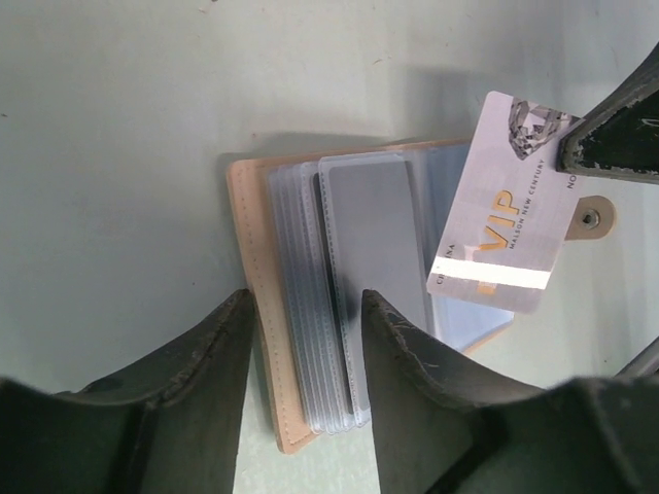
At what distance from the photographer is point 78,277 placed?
120 millimetres

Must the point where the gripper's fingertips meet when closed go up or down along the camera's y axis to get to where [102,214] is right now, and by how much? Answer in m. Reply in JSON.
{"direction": "up", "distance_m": 0.028}

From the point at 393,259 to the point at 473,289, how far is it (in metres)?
0.044

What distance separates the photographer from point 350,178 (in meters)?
0.156

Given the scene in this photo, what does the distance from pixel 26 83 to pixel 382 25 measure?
138 mm

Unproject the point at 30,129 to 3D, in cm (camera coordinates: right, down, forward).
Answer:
(-7.9, -3.1, 11.3)

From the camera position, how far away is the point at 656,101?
0.593ft

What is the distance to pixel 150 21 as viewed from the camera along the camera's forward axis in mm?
131

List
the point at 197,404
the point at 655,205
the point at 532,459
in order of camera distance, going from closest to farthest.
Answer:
1. the point at 532,459
2. the point at 197,404
3. the point at 655,205

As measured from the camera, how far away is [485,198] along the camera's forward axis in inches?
7.25

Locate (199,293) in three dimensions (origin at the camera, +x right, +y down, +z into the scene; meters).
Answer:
(-0.042, 0.015, 0.142)

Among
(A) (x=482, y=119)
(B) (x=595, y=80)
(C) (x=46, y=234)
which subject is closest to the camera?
(C) (x=46, y=234)

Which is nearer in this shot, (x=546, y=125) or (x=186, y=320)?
(x=186, y=320)

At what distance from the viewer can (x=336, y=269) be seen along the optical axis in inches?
5.91

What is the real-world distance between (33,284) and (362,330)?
9.3 cm

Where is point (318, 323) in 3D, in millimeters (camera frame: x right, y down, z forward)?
(-4, 25, 146)

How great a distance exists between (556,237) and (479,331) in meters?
0.057

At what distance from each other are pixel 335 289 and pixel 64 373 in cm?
8.4

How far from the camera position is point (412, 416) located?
2.67 inches

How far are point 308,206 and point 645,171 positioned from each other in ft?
0.469

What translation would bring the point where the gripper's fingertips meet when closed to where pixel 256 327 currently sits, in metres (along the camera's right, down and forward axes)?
(-0.017, 0.009, 0.001)

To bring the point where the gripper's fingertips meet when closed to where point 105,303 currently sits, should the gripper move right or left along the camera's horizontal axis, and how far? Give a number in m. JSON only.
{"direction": "left", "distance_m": 0.057}

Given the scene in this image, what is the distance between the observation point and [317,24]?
0.169 metres

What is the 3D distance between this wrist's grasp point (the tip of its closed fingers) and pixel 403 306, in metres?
0.045

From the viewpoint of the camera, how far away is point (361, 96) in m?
0.183

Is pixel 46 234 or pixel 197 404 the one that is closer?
pixel 197 404

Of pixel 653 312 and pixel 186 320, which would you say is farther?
pixel 653 312
